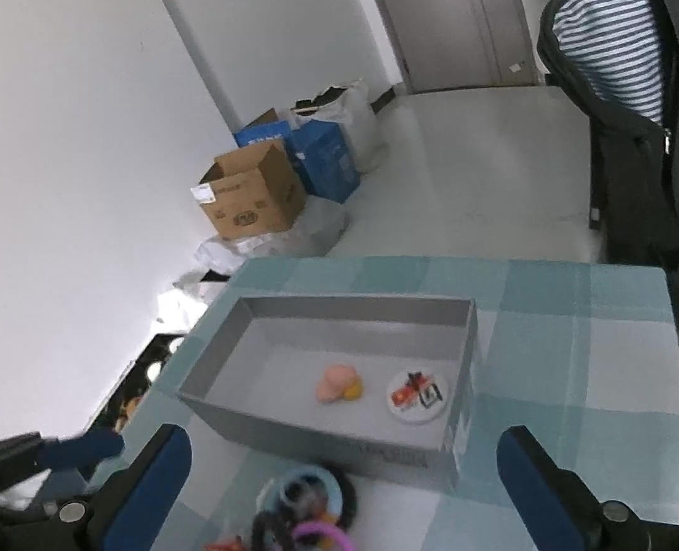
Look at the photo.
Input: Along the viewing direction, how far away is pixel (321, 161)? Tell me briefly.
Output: Pixel (321, 161) sits about 1.289 m away.
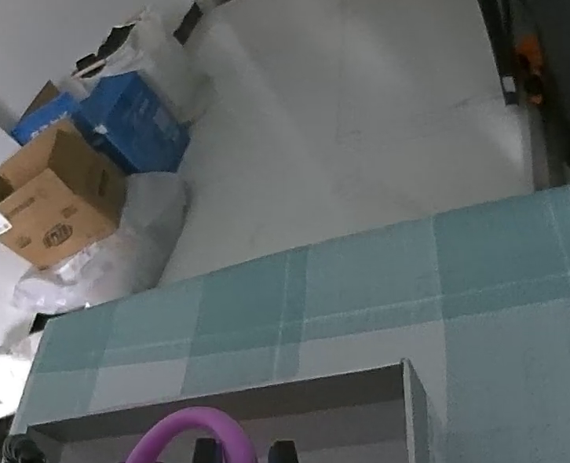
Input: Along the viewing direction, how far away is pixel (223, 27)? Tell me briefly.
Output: Pixel (223, 27) sits about 1.952 m away.
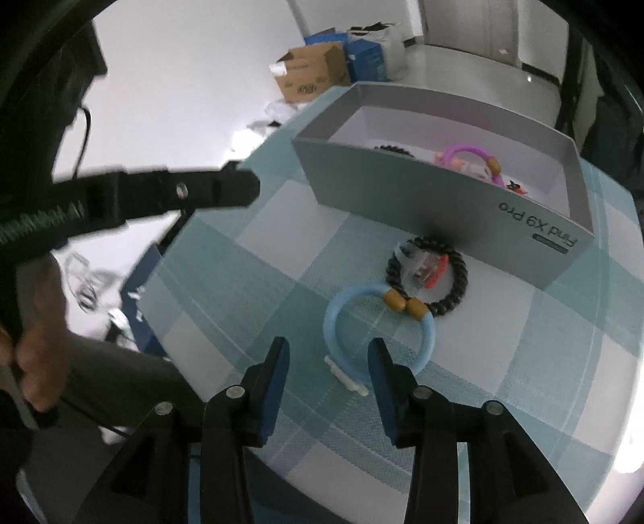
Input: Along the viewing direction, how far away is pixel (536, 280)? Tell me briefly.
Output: Pixel (536, 280) sits about 0.115 m away.
